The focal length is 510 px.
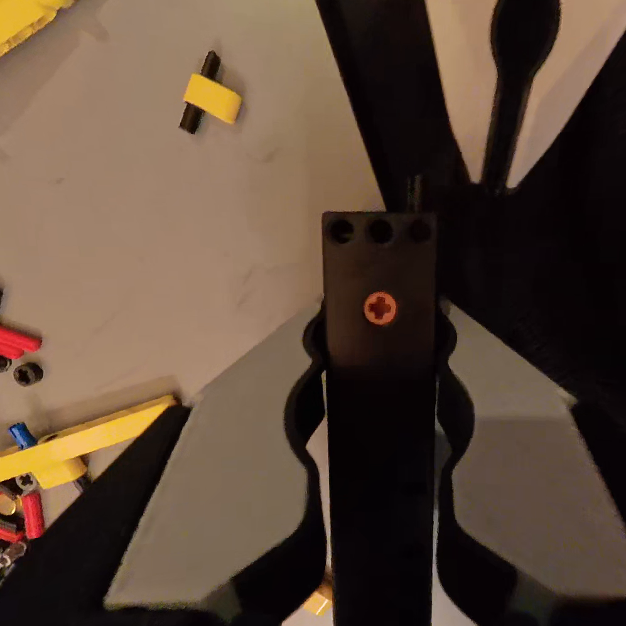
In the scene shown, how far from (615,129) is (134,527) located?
0.657 ft

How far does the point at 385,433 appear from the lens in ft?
0.35

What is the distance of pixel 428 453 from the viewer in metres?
0.11

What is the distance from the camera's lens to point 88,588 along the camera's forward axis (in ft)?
0.22

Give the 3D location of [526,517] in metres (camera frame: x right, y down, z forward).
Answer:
(0.031, 0.030, 0.067)

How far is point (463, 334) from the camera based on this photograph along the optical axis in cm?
11.1

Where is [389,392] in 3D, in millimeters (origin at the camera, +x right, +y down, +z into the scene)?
(17, 18, 107)

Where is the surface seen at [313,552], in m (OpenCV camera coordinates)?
(0.000, 0.035, 0.070)

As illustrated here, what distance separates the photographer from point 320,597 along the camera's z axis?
0.17m

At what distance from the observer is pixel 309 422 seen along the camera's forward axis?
0.343ft

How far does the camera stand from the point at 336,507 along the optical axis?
11.1cm

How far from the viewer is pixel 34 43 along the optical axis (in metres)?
0.17

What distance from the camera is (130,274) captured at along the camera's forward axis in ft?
0.58
